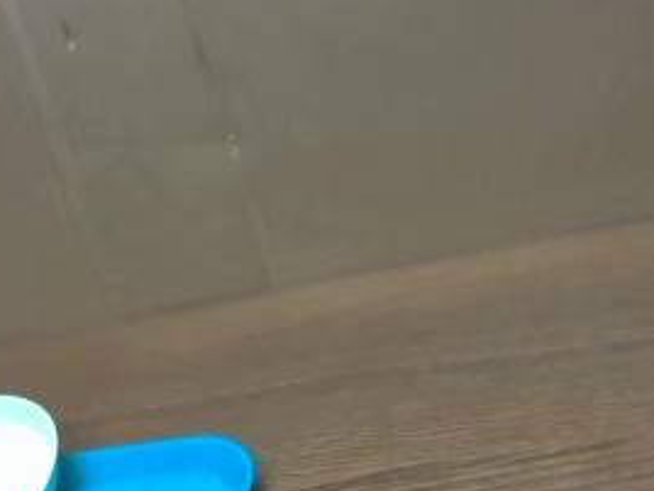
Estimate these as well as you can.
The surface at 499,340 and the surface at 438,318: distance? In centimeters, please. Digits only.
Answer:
5.7
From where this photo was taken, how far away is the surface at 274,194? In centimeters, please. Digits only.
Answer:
62.6
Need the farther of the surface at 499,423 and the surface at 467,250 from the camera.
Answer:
surface at 467,250
